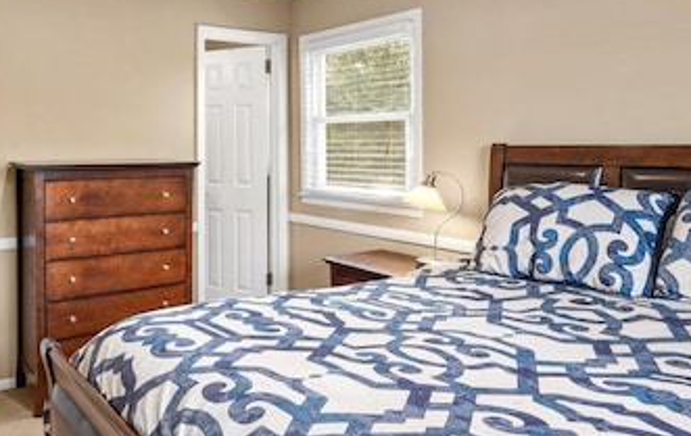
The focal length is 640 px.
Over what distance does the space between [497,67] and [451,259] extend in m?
1.05

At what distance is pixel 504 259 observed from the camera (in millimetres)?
2617

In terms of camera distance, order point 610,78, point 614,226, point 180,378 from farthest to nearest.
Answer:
point 610,78, point 614,226, point 180,378

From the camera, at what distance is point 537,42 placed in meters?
3.21

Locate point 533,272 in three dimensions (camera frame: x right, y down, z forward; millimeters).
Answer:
(681, 196, 2547)

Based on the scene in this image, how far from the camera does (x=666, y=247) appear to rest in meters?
2.40

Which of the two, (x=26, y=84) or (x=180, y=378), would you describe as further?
(x=26, y=84)

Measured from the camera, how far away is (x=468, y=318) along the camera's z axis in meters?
1.98

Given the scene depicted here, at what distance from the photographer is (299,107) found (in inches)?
179

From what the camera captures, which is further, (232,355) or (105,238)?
(105,238)

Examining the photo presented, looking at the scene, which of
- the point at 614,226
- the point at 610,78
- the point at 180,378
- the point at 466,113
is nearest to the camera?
the point at 180,378

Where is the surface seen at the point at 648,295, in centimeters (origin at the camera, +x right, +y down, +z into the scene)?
(98, 25, 234)

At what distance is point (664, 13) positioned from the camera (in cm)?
278

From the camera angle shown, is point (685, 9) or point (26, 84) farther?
point (26, 84)

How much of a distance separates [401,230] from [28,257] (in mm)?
2147

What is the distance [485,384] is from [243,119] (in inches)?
138

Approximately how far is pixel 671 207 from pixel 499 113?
1.08 metres

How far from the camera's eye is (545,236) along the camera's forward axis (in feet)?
8.37

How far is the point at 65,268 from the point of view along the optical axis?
10.3ft

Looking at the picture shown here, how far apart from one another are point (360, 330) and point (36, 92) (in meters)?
2.65

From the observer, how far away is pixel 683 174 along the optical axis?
2716mm

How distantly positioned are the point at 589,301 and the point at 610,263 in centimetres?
22

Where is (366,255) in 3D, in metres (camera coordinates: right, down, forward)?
(0.10, 0.21, 3.82)
